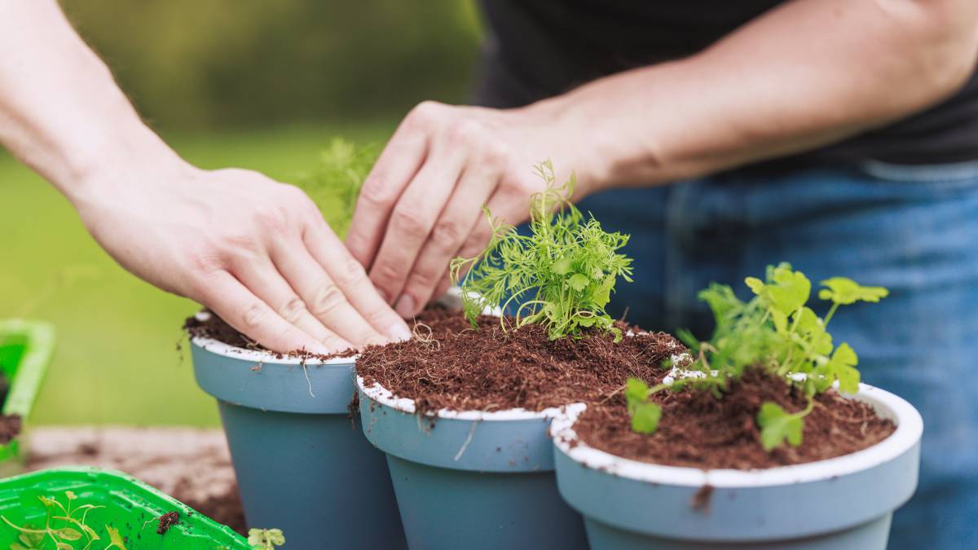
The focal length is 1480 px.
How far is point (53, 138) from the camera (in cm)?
91.2
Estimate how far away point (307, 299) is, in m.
0.93
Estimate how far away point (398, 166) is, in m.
0.96
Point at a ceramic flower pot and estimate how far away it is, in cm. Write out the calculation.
Location: (744, 496)
Edges: (566, 499), (914, 487)
Size in pixels = sqrt((914 - 566)^2 + (499 - 487)^2) = 348 px
Real size ≈ 15.4 cm
Distance from the camera = focal length * real size / size in pixels = 1480 * 15.4 / 348 = 65.5 cm
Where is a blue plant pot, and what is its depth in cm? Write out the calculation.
Location: (300, 448)
Edges: (206, 339), (385, 548)
Size in pixels = sqrt((385 - 206)^2 + (548 - 339)^2) = 275 px
Real size ≈ 16.6 cm
Distance from the camera = focal length * real size / size in pixels = 1480 * 16.6 / 275 = 89.3 cm
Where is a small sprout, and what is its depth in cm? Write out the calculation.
Location: (772, 345)
Edges: (629, 412), (887, 291)
Size in pixels = sqrt((887 - 629)^2 + (412 - 291)^2) = 285 px
Real size ≈ 13.5 cm
Distance from the camera = focal length * real size / size in pixels = 1480 * 13.5 / 285 = 70.1 cm
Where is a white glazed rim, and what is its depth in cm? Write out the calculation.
Location: (752, 477)
Edges: (558, 448), (919, 439)
Size in pixels = sqrt((919 - 558)^2 + (448 - 439)^2) = 361 px
Real size ≈ 16.0 cm
Distance from the camera = focal length * real size / size in pixels = 1480 * 16.0 / 361 = 65.6 cm
